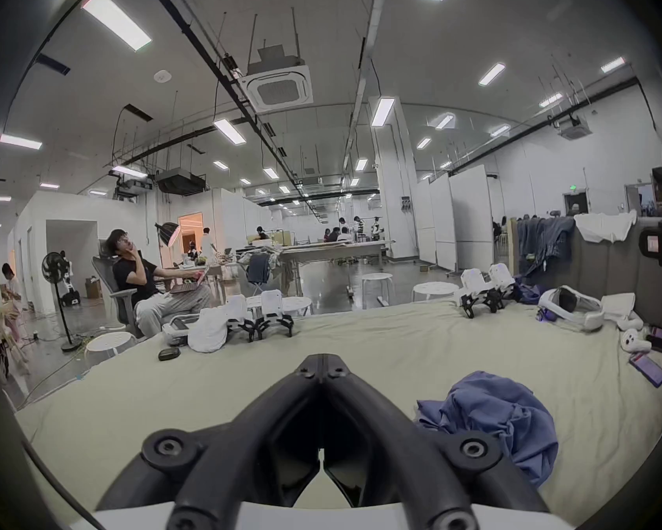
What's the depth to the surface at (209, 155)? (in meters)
I'd estimate 6.360 m.

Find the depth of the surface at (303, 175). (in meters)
It's 7.889 m away.

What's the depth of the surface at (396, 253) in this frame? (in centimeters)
It's roughly 603.1 cm from the lens.

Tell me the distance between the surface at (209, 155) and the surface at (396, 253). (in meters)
roughly 6.982 m

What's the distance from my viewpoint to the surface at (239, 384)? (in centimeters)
51.5 cm, roughly.

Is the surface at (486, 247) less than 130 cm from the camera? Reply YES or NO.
NO

